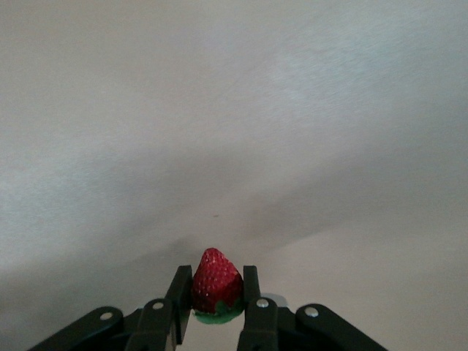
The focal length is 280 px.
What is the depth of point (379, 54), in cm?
20.2
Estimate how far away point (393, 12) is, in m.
0.198
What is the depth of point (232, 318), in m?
0.143
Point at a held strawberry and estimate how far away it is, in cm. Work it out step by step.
Position in the image: (217, 281)
Opposite edges: (216, 248), (218, 322)
Size in pixels = sqrt((218 - 216)^2 + (322 - 248)^2) = 74 px
Actual size ≈ 3.9 cm
Depth = focal length * actual size / size in pixels = 280 * 3.9 / 74 = 14.8 cm
